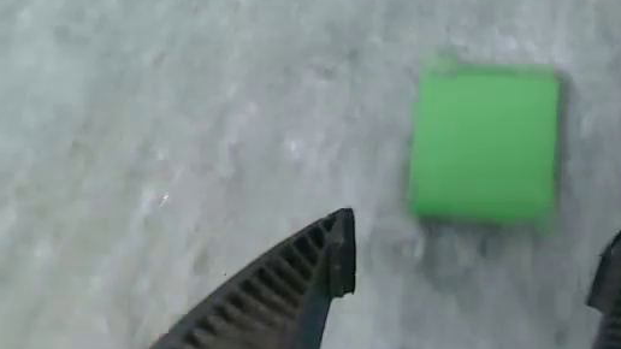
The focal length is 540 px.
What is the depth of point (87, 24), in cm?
17.1
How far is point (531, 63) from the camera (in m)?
0.15
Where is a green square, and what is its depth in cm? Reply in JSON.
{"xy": [483, 164], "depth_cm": 14.0}
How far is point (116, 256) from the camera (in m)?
0.16
